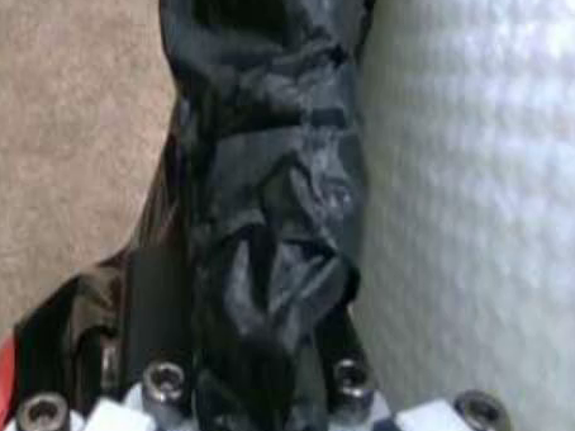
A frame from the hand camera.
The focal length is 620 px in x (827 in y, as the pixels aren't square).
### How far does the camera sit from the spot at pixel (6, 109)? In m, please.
0.516m

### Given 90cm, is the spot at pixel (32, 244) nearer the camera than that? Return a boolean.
True

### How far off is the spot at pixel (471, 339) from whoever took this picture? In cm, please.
13.5cm

